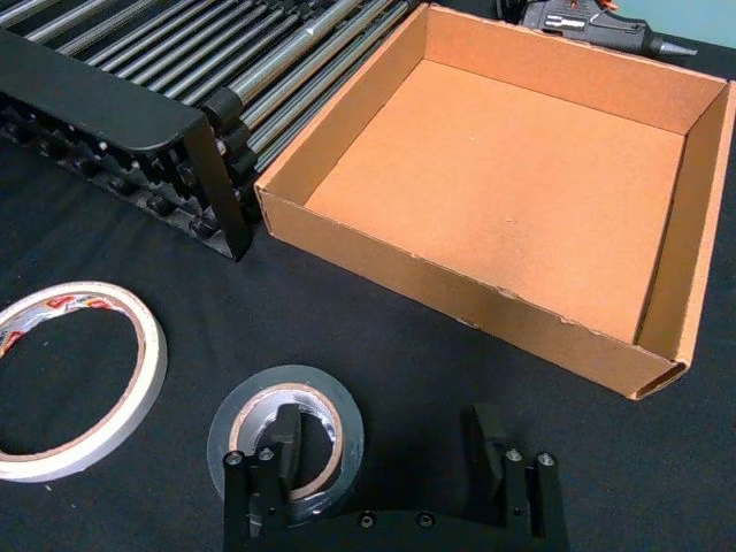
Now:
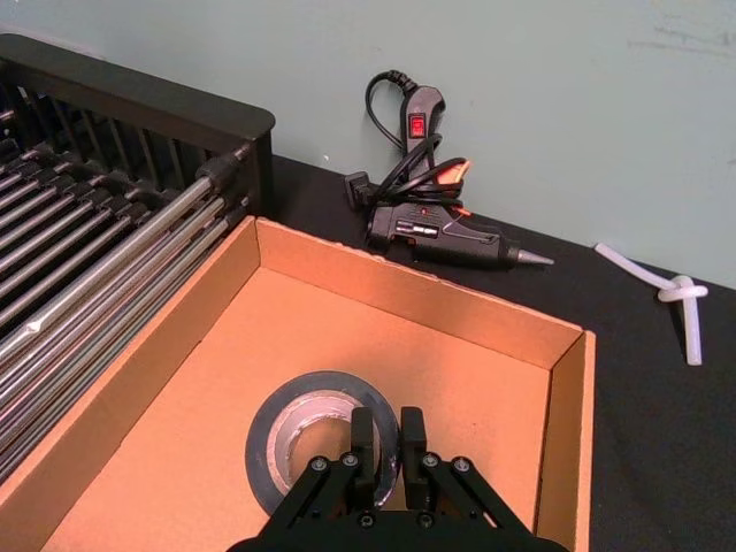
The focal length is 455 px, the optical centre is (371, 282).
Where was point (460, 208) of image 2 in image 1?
[607, 2]
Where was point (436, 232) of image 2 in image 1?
[583, 25]
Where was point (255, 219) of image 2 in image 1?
[428, 5]
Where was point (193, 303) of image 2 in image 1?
[385, 64]
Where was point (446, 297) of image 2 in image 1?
[596, 65]
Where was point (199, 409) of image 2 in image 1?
[390, 146]
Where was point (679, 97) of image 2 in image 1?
out of view
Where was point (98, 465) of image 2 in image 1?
[326, 170]
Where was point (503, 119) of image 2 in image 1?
out of view
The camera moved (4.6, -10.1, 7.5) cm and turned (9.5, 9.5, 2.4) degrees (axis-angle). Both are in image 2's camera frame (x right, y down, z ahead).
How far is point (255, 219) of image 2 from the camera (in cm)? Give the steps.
In image 1: (428, 5)
Lens distortion: small
Corrected for the turn = (428, 5) rotated by (-9.5, -9.5, -2.4) degrees = (341, 100)
Parallax in y = 100 − 219 = -119 px
Pixels from centre = 100 − 282 = -182 px
Depth = (focal length × move down − pixels from centre × move ahead) ÷ parallax = (455 × (-10.1) − (-182) × 7.5) ÷ (-119) = (-4595.5 − (-1365)) ÷ (-119) = -3230.5 ÷ (-119) = 27.1 cm
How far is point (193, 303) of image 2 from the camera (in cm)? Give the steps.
In image 1: (385, 64)
Lens distortion: small
Corrected for the turn = (385, 64) rotated by (-9.5, -9.5, -2.4) degrees = (303, 150)
Parallax in y = 150 − 303 = -153 px
Pixels from centre = 150 − 282 = -132 px
Depth = (focal length × move down − pixels from centre × move ahead) ÷ parallax = (455 × (-10.1) − (-132) × 7.5) ÷ (-153) = (-4595.5 − (-990)) ÷ (-153) = -3605.5 ÷ (-153) = 23.6 cm
